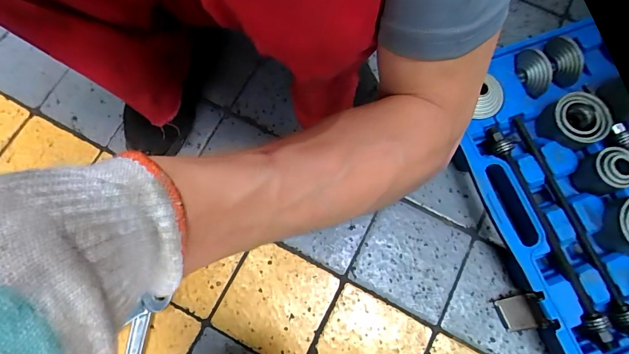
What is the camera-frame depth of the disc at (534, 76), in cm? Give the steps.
Opposite edges: (522, 50), (545, 92)
True size across the line of sight ≈ 7.6 cm
Size in the image = √((545 − 522)² + (92 − 50)²) = 48 px
Focal length ≈ 360 px
Distance = focal length × true size ÷ size in the image = 360 × 7.6 ÷ 48 = 57.0 cm
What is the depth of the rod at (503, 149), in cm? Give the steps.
Opposite edges: (492, 127), (608, 348)
True size across the line of sight ≈ 37.6 cm
Size in the image = √((608 − 492)² + (348 − 127)²) = 250 px
Distance = focal length × true size ÷ size in the image = 360 × 37.6 ÷ 250 = 54.1 cm
